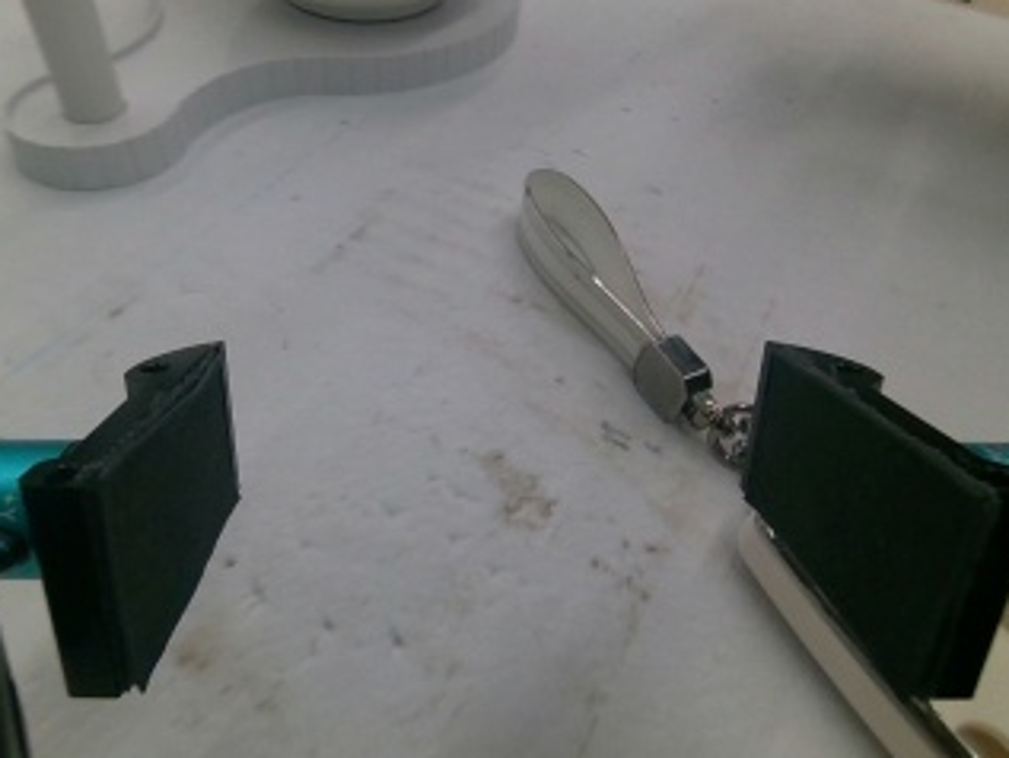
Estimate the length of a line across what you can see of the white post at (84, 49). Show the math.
Physical span ≈ 1.9 cm
Opposite edges: (49, 63), (105, 42)
Span in pixels = √((105 − 49)² + (63 − 42)²) = 60 px
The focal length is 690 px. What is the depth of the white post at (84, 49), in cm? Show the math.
Distance from the camera = focal length × physical span / span in pixels = 690 × 1.9 / 60 = 21.9 cm
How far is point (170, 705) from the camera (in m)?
0.129
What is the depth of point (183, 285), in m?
0.201
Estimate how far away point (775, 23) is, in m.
0.347
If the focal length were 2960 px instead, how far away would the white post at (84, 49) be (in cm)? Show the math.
Distance from the camera = focal length × physical span / span in pixels = 2960 × 1.9 / 60 = 93.7 cm
